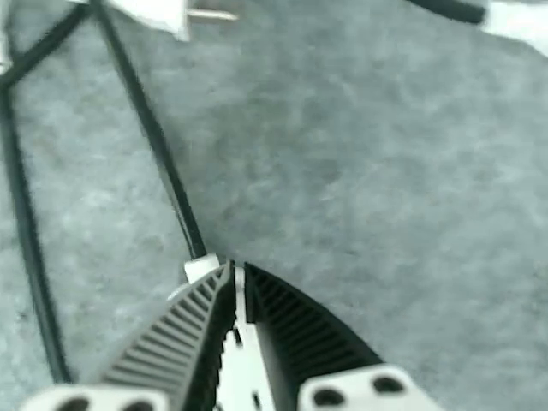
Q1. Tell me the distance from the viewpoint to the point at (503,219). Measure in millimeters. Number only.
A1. 138

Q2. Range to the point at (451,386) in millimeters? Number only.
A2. 148

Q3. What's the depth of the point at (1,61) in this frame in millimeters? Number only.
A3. 117

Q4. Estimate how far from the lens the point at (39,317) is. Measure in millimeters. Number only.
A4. 135

